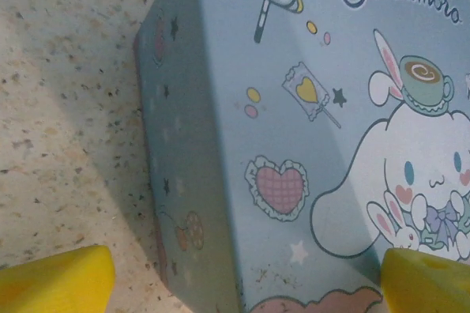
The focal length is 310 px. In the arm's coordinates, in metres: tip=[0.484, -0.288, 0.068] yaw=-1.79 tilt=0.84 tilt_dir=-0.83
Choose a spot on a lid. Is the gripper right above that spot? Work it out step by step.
Lid: pixel (306, 118)
Spot straight below the gripper: (245, 262)
Gap right in the image: about 0.004 m
Gap up in the image: about 0.041 m
Image right, in the arm's axes = (cos(yaw), sin(yaw)) = (cos(-1.79), sin(-1.79)) = (-0.217, -0.976)
Image up, in the arm's axes = (-sin(yaw), cos(yaw)) = (0.976, -0.217)
Move = gap right * image right + gap up * image up = 0.004 * (-0.217, -0.976) + 0.041 * (0.976, -0.217) = (0.039, -0.013) m
Goal = tip + move = (0.484, -0.288) + (0.039, -0.013) = (0.523, -0.301) m
Distance to move = sqrt(0.039^2 + (-0.013)^2) = 0.041 m
Lined up (within 0.02 m)? 0.041 >= 0.02, so no
